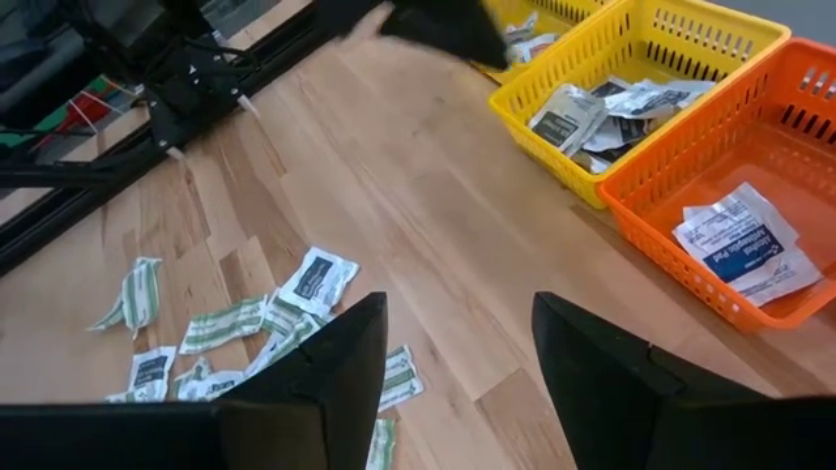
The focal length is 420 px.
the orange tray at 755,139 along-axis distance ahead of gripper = 19.0 centimeters.
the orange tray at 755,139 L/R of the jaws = Right.
